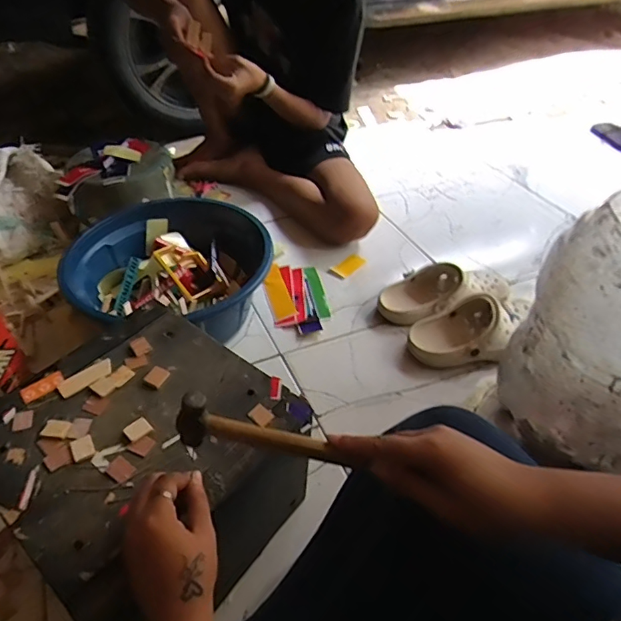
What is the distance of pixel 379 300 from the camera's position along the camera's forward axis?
92.7cm

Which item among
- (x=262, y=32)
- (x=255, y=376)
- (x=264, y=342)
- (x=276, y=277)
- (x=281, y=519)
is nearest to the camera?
(x=255, y=376)

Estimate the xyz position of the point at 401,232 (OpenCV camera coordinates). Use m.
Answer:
(0.207, -0.181, 1.152)

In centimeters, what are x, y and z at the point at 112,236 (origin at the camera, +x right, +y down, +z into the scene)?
(-37.3, -14.0, 89.4)

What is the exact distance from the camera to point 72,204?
1.080m

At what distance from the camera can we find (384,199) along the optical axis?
1230 millimetres

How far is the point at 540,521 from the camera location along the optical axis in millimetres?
370

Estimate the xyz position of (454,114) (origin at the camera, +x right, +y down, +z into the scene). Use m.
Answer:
(0.488, -0.670, 1.711)

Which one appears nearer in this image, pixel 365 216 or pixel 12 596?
pixel 12 596

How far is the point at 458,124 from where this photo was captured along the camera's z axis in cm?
167.7

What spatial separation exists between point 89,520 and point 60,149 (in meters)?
1.813

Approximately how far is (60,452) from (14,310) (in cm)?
52.8

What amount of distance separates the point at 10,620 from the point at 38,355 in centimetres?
42.3

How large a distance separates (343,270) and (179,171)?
0.557 m

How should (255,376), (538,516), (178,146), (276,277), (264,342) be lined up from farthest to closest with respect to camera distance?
(178,146) → (276,277) → (264,342) → (255,376) → (538,516)

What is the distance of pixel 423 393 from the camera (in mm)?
819

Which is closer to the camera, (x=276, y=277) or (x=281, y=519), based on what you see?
(x=281, y=519)

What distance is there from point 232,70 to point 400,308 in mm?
591

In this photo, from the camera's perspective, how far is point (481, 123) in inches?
66.48

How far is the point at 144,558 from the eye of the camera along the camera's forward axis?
367 mm

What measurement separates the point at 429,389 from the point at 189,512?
0.516 metres

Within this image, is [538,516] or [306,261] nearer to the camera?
[538,516]

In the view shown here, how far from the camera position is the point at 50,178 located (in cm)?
109.3
